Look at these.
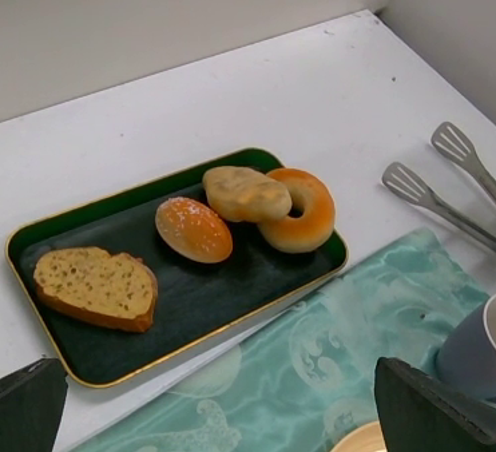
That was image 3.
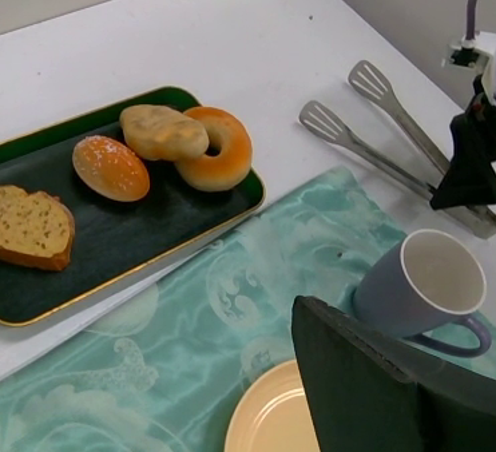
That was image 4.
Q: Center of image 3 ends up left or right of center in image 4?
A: left
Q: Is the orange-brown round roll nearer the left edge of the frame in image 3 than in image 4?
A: no
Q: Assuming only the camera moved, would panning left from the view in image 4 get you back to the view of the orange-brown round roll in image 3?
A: yes
